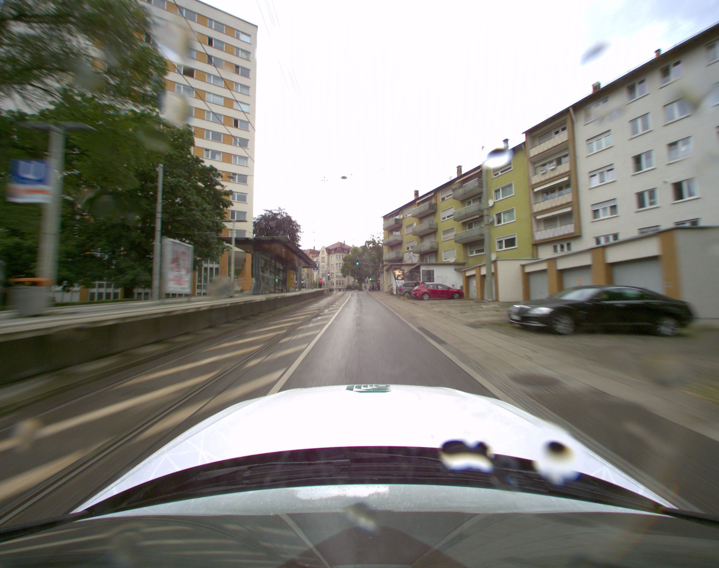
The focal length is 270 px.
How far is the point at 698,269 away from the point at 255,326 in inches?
655

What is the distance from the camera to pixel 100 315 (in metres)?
4.67

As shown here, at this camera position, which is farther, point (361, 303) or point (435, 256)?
point (435, 256)

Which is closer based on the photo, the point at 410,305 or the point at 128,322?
the point at 128,322

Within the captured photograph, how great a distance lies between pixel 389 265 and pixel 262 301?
96.3ft

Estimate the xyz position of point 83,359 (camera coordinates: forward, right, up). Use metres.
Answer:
(4.88, -5.09, -1.38)

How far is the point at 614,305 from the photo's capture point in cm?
769

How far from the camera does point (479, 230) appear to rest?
30.1 m

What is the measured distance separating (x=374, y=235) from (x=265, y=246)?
43.9 meters

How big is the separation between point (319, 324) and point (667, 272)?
13.6 m

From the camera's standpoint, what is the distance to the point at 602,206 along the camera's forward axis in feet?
71.1

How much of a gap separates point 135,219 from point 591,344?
2907cm

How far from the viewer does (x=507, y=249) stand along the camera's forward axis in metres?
28.6

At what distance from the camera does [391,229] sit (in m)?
47.7

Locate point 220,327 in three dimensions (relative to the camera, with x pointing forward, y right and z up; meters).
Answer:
(8.68, -4.64, -1.44)

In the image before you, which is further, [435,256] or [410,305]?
[435,256]

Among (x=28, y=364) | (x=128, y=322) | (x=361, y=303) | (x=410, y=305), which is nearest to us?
(x=28, y=364)

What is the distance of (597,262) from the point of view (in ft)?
44.5

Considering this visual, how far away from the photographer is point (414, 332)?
837 centimetres

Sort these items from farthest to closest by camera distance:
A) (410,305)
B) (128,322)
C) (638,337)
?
(410,305) > (638,337) > (128,322)

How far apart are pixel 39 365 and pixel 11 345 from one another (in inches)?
19.8

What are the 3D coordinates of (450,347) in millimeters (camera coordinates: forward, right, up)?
(6306, 2022, -1497)

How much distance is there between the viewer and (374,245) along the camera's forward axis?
5880cm
